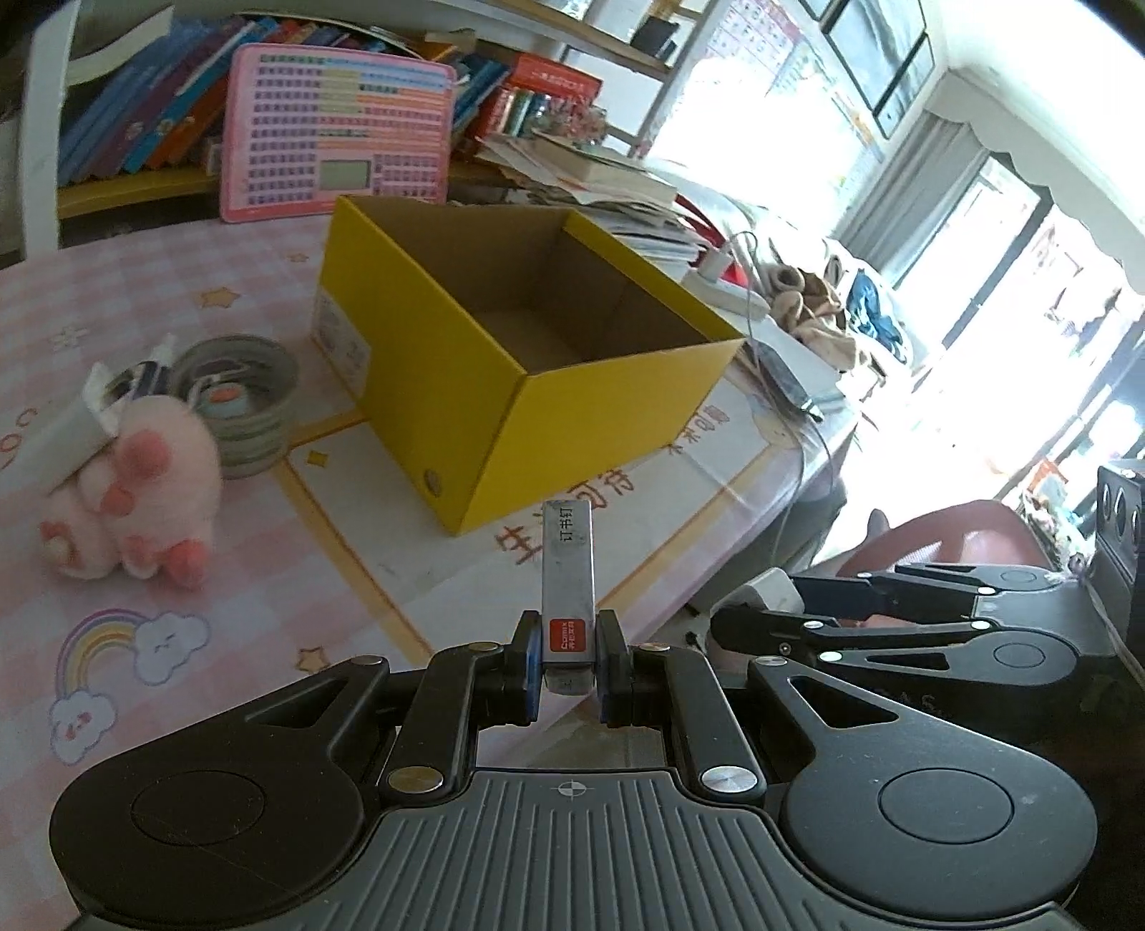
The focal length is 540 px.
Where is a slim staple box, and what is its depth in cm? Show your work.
Location: (569, 573)
Edges: (541, 598), (596, 596)
Span in pixels = √((596 - 541)² + (598 - 596)²) = 55 px
Physical span ≈ 1.5 cm
Distance = focal length × physical span / span in pixels = 540 × 1.5 / 55 = 14.7 cm
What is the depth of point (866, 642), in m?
0.148
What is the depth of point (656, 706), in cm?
9.3
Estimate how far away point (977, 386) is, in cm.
306.5
